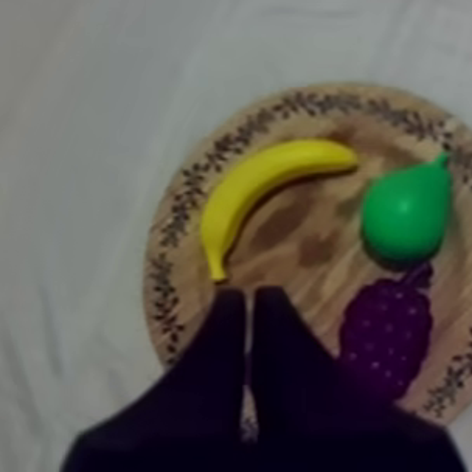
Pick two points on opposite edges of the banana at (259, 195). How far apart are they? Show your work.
Real size ≈ 13.5 cm
Edge pixels: (203, 244), (324, 140)
Apparent size = √((324 − 203)² + (244 − 140)²) = 160 px
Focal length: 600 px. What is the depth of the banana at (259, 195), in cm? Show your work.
Distance = focal length × real size ÷ apparent size = 600 × 13.5 ÷ 160 = 50.6 cm
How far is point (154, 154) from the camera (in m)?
0.592
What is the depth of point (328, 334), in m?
0.472
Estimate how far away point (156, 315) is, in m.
0.522
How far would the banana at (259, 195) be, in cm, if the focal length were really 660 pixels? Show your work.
Distance = focal length × real size ÷ apparent size = 660 × 13.5 ÷ 160 = 55.7 cm
